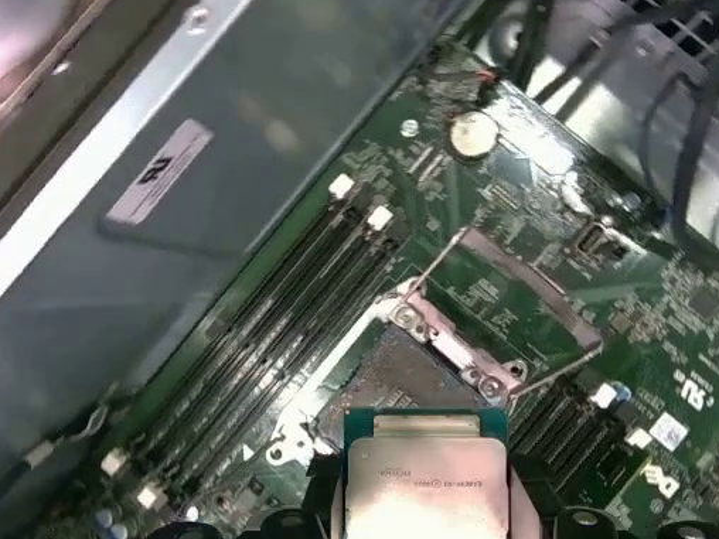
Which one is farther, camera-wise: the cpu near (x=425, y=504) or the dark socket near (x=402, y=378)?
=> The dark socket.
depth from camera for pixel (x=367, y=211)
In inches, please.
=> 9.3 inches.
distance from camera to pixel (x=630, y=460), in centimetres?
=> 20.9 centimetres.
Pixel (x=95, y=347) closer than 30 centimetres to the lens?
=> Yes.
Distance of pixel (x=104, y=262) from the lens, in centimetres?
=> 14.8 centimetres.
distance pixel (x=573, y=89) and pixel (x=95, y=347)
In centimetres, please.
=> 22.6 centimetres.
